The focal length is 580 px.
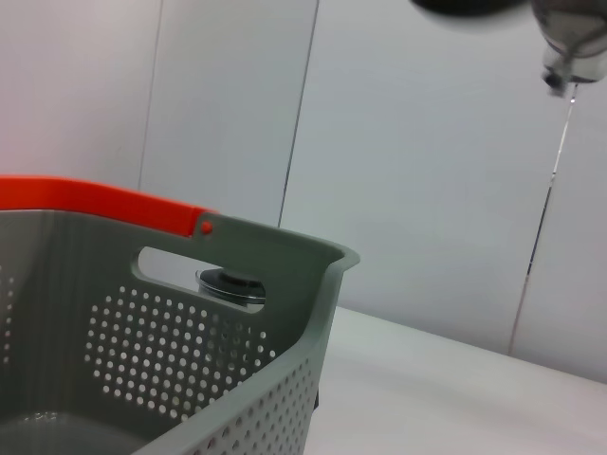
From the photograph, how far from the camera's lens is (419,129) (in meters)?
0.85

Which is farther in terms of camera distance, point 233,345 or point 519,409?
point 519,409

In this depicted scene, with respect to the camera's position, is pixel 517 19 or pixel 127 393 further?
pixel 517 19

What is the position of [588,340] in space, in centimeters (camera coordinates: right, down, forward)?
(40.4, 15.3, 81.1)

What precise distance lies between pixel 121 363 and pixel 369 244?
525 mm

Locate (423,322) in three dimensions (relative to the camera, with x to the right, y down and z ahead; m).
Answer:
(0.193, 0.140, 0.885)

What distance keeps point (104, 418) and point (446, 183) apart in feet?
1.92

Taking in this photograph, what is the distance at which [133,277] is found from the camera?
43.5cm

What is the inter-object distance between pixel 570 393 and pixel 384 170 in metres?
0.39

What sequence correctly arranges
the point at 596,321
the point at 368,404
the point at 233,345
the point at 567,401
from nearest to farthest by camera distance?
1. the point at 233,345
2. the point at 368,404
3. the point at 567,401
4. the point at 596,321

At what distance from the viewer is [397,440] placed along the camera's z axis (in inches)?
20.67

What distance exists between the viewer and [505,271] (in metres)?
0.84

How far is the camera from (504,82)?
810 millimetres

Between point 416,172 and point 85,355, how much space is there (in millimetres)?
566

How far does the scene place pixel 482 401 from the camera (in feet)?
2.12

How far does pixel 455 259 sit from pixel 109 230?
567 millimetres

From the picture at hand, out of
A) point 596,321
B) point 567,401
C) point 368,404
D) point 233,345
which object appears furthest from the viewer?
point 596,321

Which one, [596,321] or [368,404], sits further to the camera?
[596,321]

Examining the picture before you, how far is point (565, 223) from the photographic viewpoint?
2.636ft

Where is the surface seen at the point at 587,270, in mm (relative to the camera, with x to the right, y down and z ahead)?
(398, 54, 802)

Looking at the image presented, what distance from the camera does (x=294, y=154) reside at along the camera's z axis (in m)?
0.92

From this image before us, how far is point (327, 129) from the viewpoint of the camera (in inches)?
35.17

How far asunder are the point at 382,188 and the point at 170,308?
0.52 m
